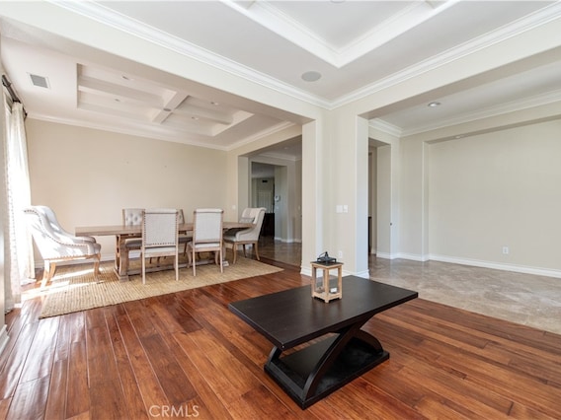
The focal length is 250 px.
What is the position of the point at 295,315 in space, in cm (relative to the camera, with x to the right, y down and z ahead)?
(9, 61, 142)

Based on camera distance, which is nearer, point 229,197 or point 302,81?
point 302,81

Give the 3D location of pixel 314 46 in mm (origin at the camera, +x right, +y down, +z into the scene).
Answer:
(365, -1759, 2643)

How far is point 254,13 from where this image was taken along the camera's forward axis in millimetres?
2191

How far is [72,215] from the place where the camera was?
4.54 m

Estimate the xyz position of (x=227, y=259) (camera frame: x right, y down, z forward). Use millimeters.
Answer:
(-1071, 1007, 4956)

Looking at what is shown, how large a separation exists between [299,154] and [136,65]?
5388mm

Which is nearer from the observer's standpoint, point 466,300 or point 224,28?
point 224,28

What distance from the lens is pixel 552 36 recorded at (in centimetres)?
207

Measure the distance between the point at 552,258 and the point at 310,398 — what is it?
185 inches

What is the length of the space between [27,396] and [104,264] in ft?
12.2

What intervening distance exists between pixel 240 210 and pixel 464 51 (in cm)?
508

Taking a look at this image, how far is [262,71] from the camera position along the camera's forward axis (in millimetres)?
3015

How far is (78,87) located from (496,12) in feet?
16.1

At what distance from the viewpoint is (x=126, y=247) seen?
11.7 ft

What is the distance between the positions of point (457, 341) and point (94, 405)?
2430 mm

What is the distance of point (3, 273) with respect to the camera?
1937 mm

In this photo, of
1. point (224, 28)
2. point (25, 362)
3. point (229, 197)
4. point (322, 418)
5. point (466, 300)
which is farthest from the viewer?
point (229, 197)

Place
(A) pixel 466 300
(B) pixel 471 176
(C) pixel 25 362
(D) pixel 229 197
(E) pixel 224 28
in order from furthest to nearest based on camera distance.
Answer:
(D) pixel 229 197 > (B) pixel 471 176 > (A) pixel 466 300 > (E) pixel 224 28 > (C) pixel 25 362

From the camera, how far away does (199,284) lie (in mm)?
3341

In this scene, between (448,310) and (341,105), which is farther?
(341,105)

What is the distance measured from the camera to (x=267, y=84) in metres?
3.18

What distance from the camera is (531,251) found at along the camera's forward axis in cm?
394
